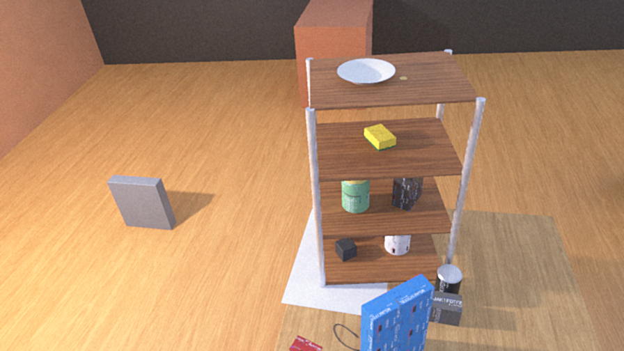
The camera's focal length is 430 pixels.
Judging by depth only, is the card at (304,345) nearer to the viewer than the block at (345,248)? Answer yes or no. yes
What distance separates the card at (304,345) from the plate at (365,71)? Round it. 0.8 metres
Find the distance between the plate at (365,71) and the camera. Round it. 1.2 metres
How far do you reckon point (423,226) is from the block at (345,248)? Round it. 0.3 metres
